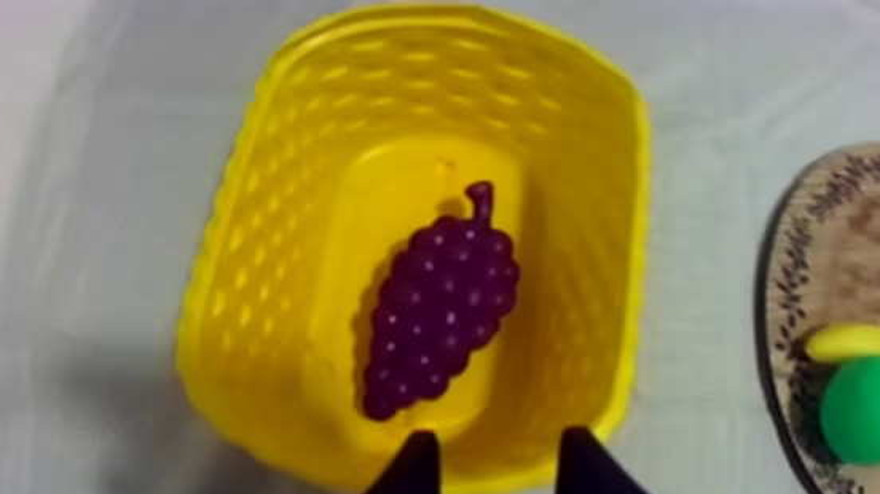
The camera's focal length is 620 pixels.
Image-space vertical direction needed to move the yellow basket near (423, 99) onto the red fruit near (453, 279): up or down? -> down
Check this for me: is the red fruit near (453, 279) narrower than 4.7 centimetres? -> nope
